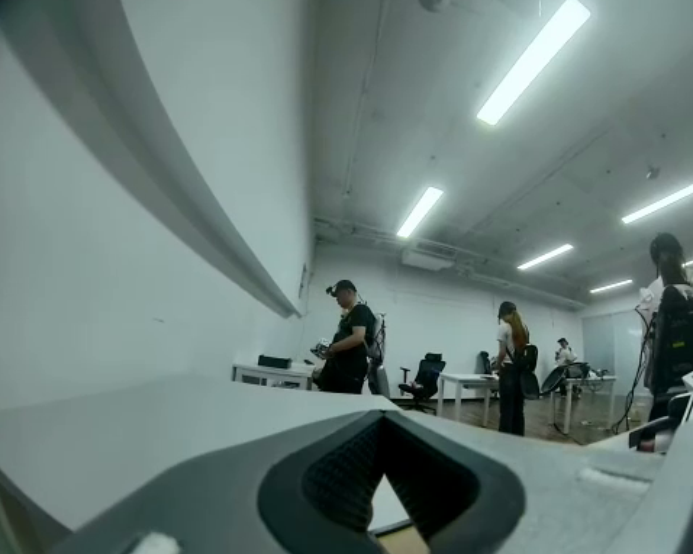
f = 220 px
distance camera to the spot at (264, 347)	223cm.
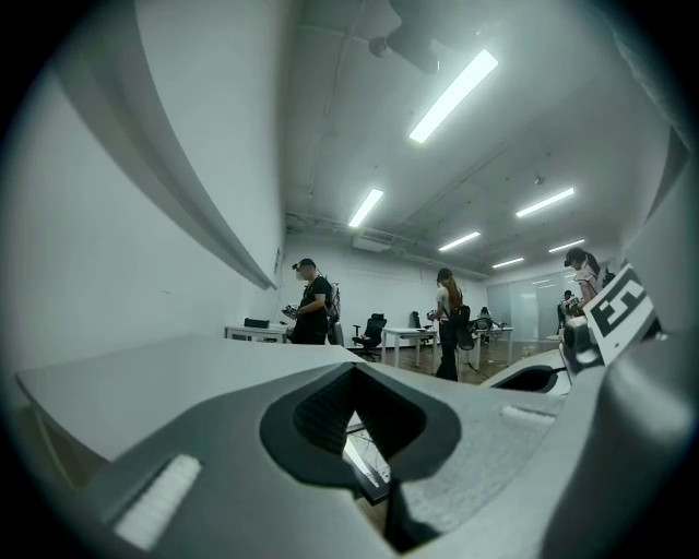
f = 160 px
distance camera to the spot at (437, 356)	335cm.
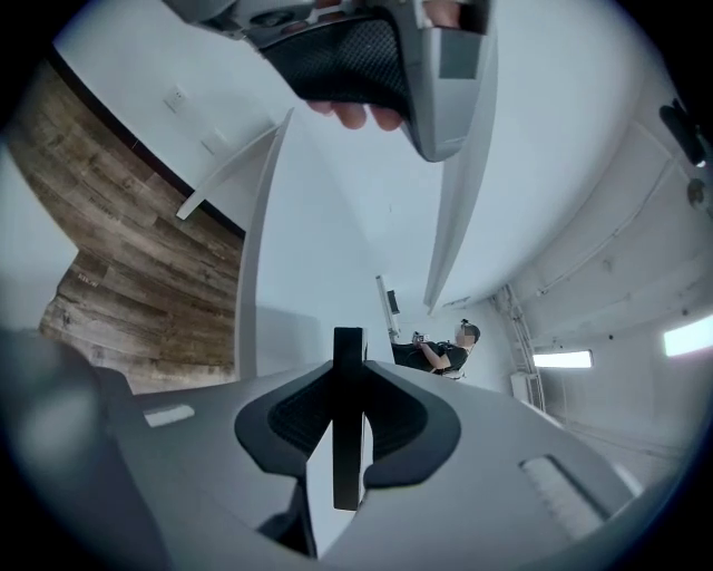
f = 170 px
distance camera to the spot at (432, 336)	337cm.
